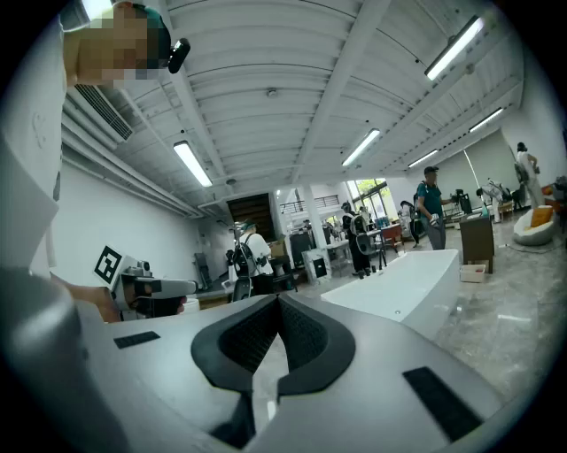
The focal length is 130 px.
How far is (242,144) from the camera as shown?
205.9cm

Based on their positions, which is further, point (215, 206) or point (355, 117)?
point (215, 206)

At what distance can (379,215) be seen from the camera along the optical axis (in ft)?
14.12

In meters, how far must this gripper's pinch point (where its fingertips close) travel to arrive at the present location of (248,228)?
1.91

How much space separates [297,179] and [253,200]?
1417 mm

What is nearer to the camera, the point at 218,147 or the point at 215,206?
the point at 218,147

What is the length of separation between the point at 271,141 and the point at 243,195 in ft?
5.42

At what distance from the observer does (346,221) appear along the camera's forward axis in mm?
2822

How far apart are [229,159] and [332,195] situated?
383.9 centimetres

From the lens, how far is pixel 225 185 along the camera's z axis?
10.066ft

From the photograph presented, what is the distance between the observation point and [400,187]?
159.60 inches

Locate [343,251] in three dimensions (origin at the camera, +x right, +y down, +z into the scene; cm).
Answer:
(172.7, 66.0, 359.7)

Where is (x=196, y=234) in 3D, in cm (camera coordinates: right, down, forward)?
(-270.3, 20.1, 381.7)

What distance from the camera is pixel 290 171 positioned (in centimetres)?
331.6

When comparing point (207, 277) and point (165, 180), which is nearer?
point (165, 180)

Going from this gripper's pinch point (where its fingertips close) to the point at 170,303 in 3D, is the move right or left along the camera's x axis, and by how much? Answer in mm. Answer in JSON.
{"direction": "left", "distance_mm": 195}

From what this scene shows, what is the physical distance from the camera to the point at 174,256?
2.58 meters

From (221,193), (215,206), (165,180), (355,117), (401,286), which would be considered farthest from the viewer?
(215,206)

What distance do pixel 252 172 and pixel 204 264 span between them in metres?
2.98

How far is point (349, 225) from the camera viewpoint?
277.2 centimetres

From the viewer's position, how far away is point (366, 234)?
104.02 inches

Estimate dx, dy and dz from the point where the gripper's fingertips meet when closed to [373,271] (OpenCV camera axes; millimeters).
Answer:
(1033, 429, 1207)

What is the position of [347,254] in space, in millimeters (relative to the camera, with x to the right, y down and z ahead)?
(1832, 727, 3525)

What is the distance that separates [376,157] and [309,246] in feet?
10.69

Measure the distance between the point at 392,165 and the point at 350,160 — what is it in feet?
8.91

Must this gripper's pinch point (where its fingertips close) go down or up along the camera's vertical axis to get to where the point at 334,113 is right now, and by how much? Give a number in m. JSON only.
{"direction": "up", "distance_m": 1.929}

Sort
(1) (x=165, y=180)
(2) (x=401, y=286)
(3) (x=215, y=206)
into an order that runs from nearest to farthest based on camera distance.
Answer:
(2) (x=401, y=286), (1) (x=165, y=180), (3) (x=215, y=206)
